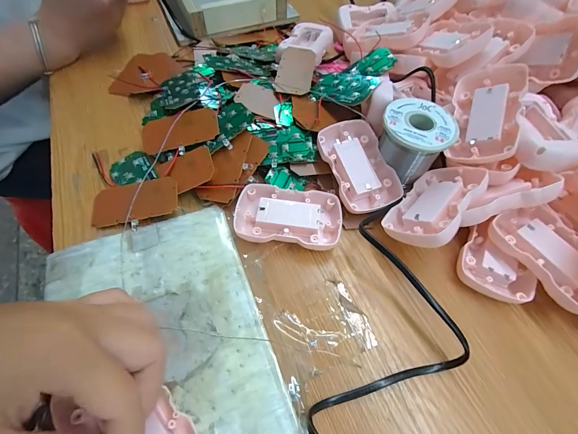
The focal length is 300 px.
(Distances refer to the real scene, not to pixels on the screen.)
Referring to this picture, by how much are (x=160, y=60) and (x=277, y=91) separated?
183 millimetres

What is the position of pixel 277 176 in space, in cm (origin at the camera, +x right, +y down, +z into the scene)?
(-1.1, -3.8, 28.5)

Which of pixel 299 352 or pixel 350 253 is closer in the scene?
pixel 299 352

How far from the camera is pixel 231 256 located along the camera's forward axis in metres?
0.244

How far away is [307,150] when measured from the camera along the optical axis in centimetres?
28.2

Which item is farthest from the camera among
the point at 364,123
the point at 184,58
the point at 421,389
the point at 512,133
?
the point at 184,58

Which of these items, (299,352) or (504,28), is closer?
(299,352)

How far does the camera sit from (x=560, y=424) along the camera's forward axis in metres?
0.197

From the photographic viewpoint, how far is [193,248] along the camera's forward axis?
244 millimetres

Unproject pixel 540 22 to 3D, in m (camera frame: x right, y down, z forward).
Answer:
(0.238, -0.184, 0.284)

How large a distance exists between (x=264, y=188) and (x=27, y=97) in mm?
478

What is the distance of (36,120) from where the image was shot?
47.4 cm

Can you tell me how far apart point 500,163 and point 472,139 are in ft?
0.097

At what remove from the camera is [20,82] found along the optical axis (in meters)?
0.356

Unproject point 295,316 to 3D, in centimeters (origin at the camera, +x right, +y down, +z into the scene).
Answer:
(0.5, 7.5, 22.5)

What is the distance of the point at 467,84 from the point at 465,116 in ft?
0.106

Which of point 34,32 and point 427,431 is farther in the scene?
point 34,32

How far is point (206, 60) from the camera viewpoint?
0.345 metres

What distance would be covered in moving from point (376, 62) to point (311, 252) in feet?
0.666

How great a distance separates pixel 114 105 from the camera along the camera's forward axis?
1.147 feet

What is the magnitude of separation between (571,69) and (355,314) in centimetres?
29.7

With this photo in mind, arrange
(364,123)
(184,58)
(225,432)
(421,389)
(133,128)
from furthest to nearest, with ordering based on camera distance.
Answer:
(184,58) > (133,128) > (364,123) > (421,389) > (225,432)

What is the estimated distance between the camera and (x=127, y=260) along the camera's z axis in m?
0.238
